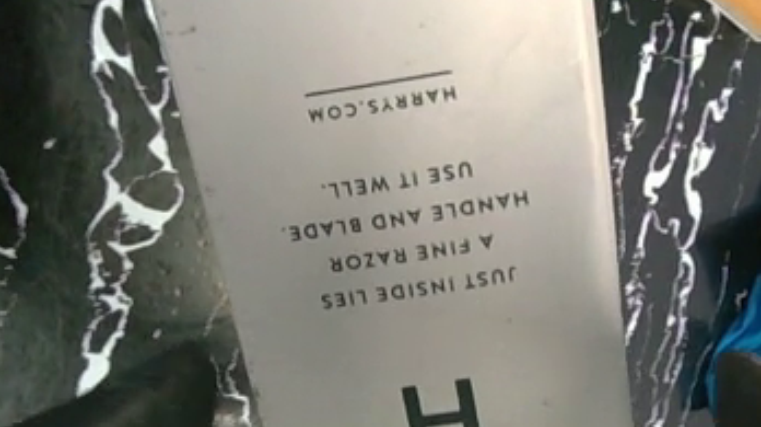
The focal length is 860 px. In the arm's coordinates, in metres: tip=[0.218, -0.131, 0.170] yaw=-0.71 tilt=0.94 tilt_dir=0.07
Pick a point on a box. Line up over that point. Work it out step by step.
Box: at (385, 71)
Going straight down, the gripper lands at: (468, 366)
Error right in the picture ~ -0.030 m
Error up in the picture ~ 0.052 m
Picture right, in the arm's axes = (cos(yaw), sin(yaw)) = (cos(-0.71), sin(-0.71)) = (0.758, -0.652)
Picture up, in the arm's axes = (-sin(yaw), cos(yaw)) = (0.652, 0.758)
Move = error right * picture right + error up * picture up = -0.030 * (0.758, -0.652) + 0.052 * (0.652, 0.758) = (0.011, 0.059) m
Target = tip + move = (0.218, -0.131) + (0.011, 0.059) = (0.229, -0.072) m
Length of the move = sqrt(0.011**2 + 0.059**2) = 0.060 m
Lined up before the move (within 0.02 m)? 0.060 >= 0.02, so no
